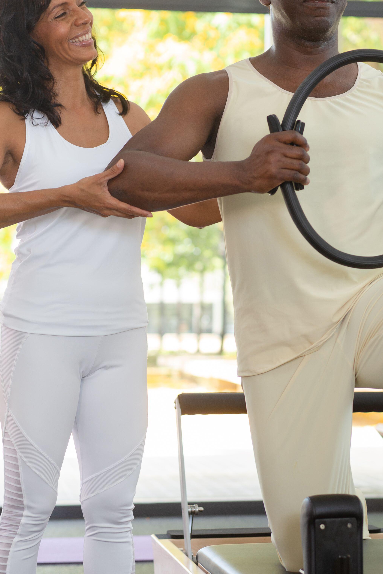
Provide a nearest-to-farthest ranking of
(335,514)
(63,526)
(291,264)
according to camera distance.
(335,514) → (291,264) → (63,526)

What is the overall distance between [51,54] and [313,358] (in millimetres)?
851

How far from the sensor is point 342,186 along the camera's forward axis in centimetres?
203

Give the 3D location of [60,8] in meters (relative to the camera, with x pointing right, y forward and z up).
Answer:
(-0.27, 2.11, 0.59)

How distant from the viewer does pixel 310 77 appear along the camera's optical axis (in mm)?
1807

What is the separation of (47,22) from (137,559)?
2.22 meters

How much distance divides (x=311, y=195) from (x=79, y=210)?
48 centimetres

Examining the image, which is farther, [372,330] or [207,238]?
[207,238]

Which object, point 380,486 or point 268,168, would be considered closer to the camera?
point 268,168

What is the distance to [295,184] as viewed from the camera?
178 cm

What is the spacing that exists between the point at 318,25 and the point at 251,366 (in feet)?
2.38

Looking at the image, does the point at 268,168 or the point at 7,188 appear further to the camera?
the point at 7,188

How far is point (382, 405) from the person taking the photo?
97.6 inches

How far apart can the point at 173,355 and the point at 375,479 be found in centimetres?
117

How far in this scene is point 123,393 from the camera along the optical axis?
80.6 inches

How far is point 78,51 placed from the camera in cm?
211

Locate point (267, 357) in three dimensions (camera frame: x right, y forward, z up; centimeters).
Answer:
(16, 203, -15)

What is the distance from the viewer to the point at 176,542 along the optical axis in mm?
2581

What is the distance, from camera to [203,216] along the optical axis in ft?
7.66

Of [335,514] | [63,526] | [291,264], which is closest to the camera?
[335,514]

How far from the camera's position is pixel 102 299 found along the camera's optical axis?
2024 mm

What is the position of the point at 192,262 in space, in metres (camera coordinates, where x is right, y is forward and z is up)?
(0.01, 4.69, 0.12)

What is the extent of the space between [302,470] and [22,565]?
23.7 inches
